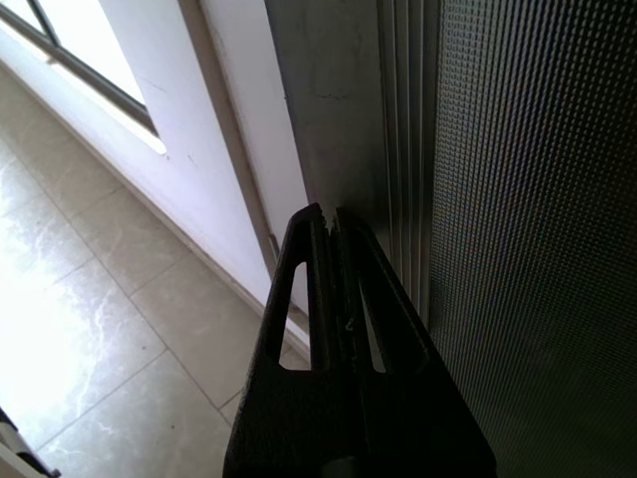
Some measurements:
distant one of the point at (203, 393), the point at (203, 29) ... The point at (203, 393).
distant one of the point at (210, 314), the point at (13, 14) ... The point at (13, 14).
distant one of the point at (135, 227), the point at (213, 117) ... The point at (135, 227).
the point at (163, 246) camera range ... 6.2 ft.
